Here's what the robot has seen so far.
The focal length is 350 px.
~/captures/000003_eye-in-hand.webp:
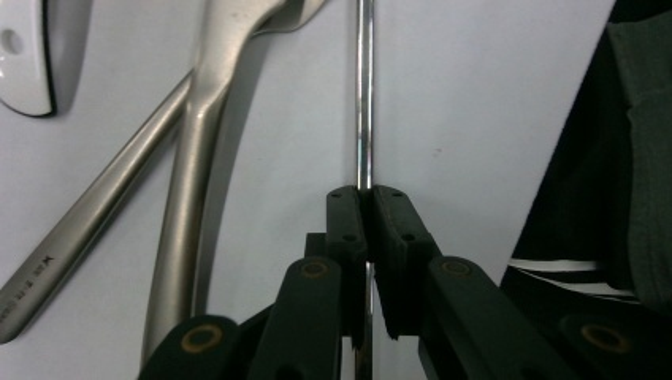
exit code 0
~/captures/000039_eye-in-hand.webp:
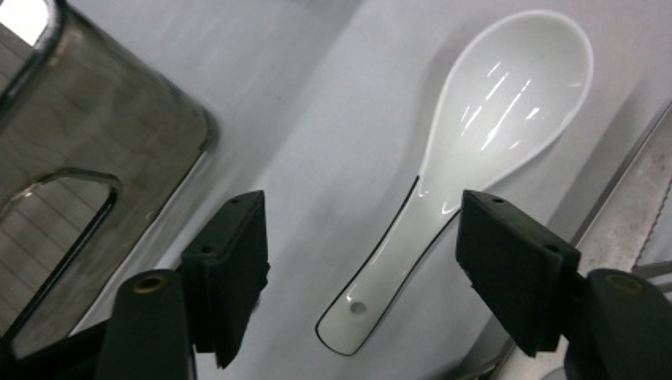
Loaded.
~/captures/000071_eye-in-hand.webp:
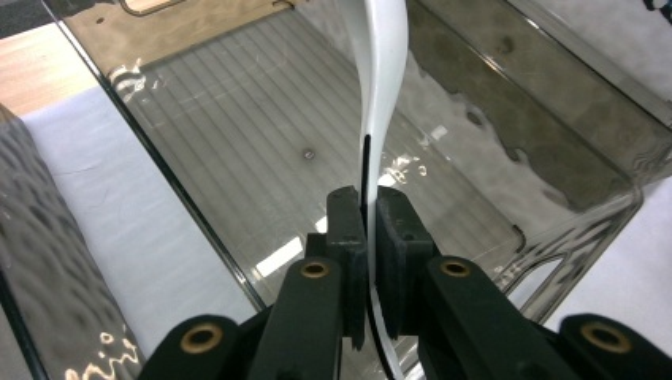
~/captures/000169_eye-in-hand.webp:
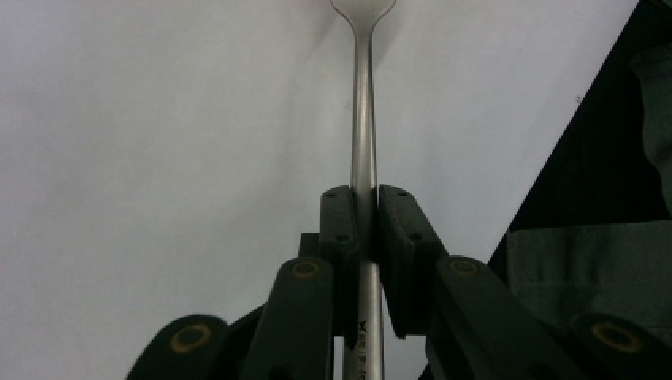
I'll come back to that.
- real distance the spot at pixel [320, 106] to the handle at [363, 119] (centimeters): 4.7
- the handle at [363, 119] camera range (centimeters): 9.2
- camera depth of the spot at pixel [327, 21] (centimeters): 13.5
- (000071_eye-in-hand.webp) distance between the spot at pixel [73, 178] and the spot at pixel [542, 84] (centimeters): 27.2
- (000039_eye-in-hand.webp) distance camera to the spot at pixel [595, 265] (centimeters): 11.9
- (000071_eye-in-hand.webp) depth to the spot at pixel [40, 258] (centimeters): 12.7
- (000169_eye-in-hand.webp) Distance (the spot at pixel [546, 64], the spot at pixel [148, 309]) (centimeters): 19.3
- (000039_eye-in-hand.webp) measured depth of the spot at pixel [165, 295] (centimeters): 6.1
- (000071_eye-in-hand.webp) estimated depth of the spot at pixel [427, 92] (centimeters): 21.1
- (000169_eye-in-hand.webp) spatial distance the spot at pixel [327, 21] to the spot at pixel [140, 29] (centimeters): 6.9
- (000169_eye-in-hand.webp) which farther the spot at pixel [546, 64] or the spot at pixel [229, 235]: spot at pixel [546, 64]
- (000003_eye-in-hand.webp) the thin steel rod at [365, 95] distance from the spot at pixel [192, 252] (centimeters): 7.1
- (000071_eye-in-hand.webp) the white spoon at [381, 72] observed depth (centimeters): 9.0
